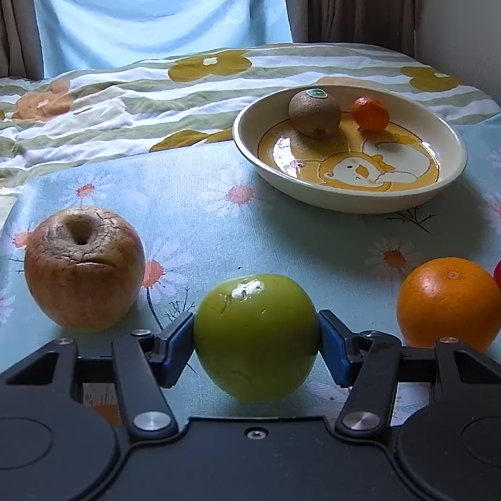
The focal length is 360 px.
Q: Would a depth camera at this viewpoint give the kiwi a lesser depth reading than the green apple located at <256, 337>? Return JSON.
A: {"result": "no"}
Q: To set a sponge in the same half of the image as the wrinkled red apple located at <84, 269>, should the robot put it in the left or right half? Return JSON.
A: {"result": "left"}
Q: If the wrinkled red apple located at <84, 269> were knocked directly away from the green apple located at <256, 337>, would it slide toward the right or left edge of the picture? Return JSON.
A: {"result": "left"}
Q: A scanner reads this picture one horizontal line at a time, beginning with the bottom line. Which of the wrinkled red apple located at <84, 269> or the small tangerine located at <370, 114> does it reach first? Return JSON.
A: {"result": "the wrinkled red apple"}
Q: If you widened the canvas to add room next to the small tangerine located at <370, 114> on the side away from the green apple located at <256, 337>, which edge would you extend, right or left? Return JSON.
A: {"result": "right"}
